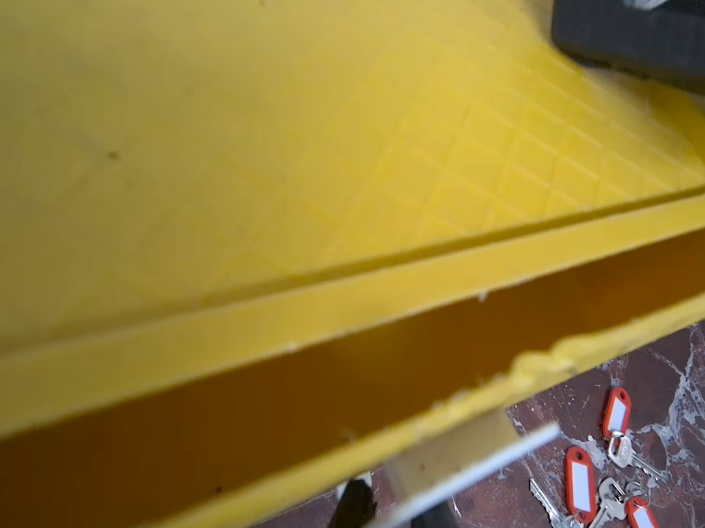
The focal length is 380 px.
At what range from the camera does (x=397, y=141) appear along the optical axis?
2.72 inches

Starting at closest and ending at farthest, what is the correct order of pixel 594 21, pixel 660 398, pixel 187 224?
pixel 187 224 < pixel 594 21 < pixel 660 398

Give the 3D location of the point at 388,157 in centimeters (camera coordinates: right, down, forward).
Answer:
(0.7, -1.7, 6.7)

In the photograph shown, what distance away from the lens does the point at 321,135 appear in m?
0.07

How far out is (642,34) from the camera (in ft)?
0.27

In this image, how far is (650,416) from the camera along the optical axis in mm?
305

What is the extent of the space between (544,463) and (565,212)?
10.66 inches

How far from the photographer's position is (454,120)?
74 millimetres

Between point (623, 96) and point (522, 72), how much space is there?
30 millimetres

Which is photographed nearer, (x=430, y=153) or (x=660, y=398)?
(x=430, y=153)

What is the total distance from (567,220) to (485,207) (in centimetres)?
1.7

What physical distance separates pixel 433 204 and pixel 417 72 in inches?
1.15

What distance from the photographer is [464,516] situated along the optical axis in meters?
0.24

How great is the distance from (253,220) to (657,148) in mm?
93

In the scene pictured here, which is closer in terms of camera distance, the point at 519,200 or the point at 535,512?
the point at 519,200

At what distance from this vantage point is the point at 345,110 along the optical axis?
7.0 cm

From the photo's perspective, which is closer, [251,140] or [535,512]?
[251,140]

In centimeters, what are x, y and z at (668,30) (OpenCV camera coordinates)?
(6.9, -4.8, 7.8)

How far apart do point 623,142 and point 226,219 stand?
86 millimetres

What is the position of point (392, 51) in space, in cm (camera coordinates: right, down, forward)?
(0.8, -4.0, 7.8)

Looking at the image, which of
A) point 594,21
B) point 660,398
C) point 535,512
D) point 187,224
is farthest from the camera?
point 660,398

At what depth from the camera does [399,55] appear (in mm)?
78

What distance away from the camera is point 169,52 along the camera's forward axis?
0.07 m
